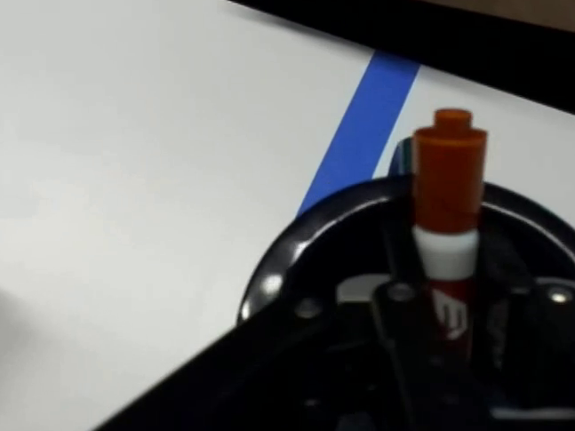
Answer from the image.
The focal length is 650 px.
Pixel (405, 402) from the sharpie at (448, 231), distance?
Around 3.0 inches.
Pick the nearer of the sharpie at (448, 231) and pixel (539, 306).
Pixel (539, 306) is closest.
Guess how far pixel (331, 173) is from the lens.
11.4 inches or so.
Need the farther of pixel (283, 258) and pixel (228, 185) from the camera.
I think pixel (228, 185).
Which is the more distant of pixel (405, 402) and pixel (142, 381)?
Pixel (142, 381) sits farther back.
What's the camera's distance to pixel (355, 95)?
That's 12.1 inches.
Quick check: how far is pixel (355, 95) from pixel (331, 173)?
Straight line: 1.8 inches.
